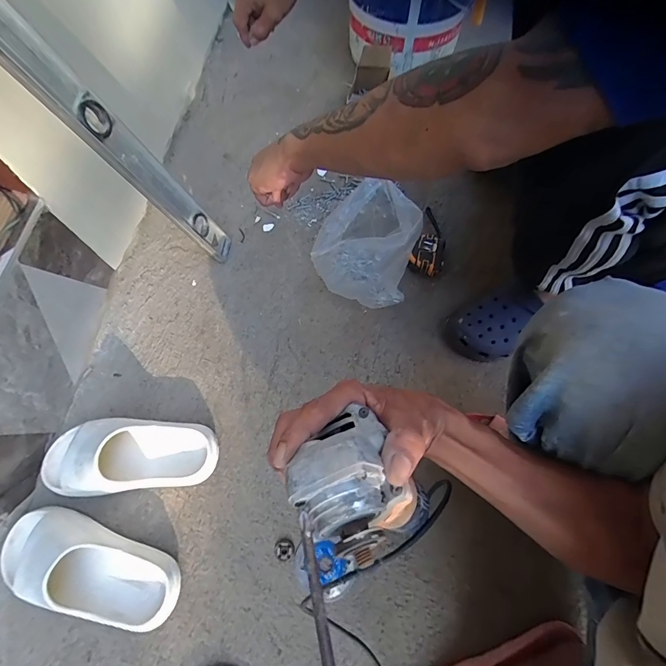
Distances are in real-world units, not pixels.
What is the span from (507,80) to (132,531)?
2.320ft

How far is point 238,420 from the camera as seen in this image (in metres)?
0.622

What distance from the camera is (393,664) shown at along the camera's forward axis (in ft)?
1.674

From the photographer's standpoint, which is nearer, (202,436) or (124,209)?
(202,436)

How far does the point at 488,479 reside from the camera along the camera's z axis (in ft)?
1.010

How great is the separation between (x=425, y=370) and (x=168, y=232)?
1.894 ft

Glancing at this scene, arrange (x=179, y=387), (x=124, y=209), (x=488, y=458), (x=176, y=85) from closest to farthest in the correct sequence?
(x=488, y=458) < (x=179, y=387) < (x=124, y=209) < (x=176, y=85)

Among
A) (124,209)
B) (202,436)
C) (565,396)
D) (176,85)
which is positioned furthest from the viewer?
(176,85)

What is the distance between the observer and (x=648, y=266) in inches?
18.22

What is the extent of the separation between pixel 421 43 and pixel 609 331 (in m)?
0.830

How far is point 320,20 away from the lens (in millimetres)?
893

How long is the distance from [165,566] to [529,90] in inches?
26.45

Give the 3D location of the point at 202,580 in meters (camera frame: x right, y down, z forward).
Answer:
(-0.190, 0.360, 0.539)

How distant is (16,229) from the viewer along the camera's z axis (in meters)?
0.499

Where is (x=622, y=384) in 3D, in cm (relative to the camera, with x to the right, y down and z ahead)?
(19.3, 3.4, 24.7)

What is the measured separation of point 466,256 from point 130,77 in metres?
0.711

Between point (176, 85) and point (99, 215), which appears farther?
point (176, 85)

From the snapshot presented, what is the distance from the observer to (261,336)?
67.5cm

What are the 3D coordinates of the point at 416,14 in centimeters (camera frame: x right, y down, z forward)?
(17.2, -65.9, 76.6)

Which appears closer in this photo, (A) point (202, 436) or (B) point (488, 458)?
(B) point (488, 458)

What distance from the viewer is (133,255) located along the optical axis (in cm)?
73.9

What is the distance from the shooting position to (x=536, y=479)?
306 millimetres

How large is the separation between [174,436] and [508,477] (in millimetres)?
474
